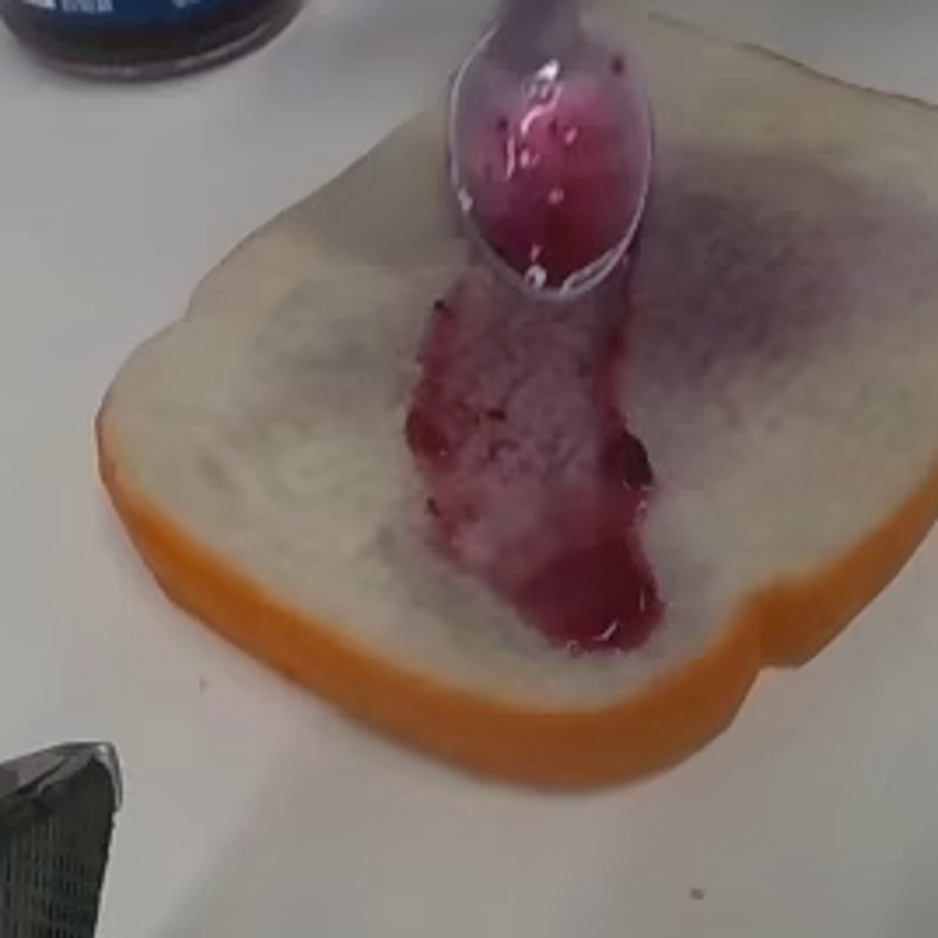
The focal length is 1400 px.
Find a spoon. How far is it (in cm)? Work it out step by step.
Position in the image: (544, 99)
Edges: (467, 59), (631, 59)
Apparent span = 631 - 467 = 164 px
Physical span ≈ 2.2 cm
Depth = focal length × physical span / apparent span = 1400 × 2.2 / 164 = 18.8 cm
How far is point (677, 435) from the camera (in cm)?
17.1
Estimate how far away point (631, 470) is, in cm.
16.5
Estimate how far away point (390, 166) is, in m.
0.207
